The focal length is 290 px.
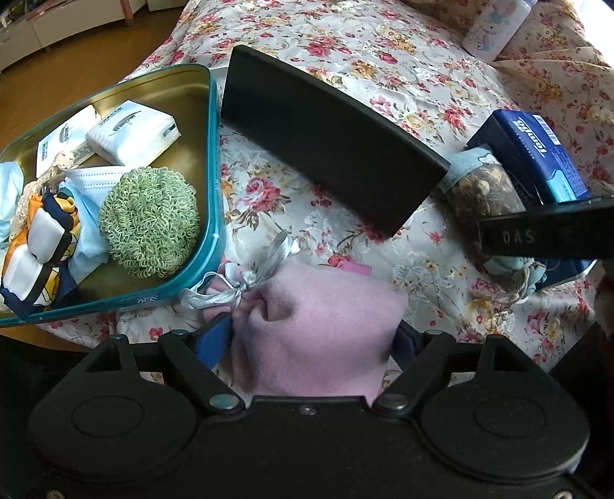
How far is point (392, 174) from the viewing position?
161 millimetres

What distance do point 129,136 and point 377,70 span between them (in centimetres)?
25.1

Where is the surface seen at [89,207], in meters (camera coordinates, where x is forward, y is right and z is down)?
(0.159, -0.158, -0.030)

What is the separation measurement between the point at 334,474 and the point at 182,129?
0.818ft

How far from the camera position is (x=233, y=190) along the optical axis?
197 mm

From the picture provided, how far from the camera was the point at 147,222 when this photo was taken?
13.3cm

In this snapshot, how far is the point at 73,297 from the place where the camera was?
0.514 ft

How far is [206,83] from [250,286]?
193 millimetres

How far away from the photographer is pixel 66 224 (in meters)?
0.130

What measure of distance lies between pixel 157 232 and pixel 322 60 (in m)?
0.249

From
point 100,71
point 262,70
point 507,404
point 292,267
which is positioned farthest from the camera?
point 100,71

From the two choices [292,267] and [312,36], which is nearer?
[292,267]

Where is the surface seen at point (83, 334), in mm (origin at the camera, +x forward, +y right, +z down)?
(201, -216, 81)

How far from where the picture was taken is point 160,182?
142 mm

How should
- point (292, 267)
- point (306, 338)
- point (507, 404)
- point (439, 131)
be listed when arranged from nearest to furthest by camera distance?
point (507, 404) → point (306, 338) → point (292, 267) → point (439, 131)

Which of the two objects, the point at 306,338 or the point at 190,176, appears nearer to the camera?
the point at 306,338

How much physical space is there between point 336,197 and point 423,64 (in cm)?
25.6

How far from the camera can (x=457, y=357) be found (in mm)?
85

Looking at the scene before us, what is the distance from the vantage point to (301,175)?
0.206 m

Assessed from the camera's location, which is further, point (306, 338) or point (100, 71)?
point (100, 71)

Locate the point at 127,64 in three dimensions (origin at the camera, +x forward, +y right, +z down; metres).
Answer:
(0.790, -0.730, -0.738)

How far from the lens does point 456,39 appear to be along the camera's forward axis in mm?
354
